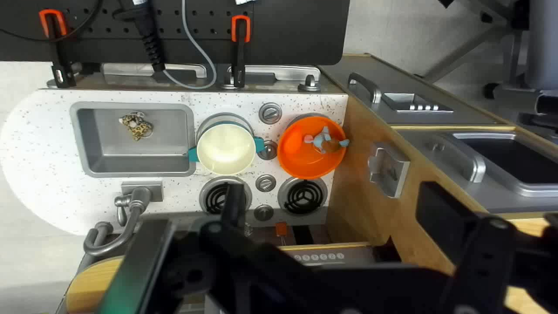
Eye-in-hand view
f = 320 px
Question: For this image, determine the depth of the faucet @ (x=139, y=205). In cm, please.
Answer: 75.1 cm.

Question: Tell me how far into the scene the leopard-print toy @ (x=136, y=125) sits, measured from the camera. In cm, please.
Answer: 78.5 cm.

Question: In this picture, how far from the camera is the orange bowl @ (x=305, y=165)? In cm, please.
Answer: 73.8 cm.

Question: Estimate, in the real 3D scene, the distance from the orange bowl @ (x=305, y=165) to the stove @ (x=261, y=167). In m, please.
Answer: 0.112 m.

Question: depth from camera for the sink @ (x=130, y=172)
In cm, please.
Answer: 77.5 cm.

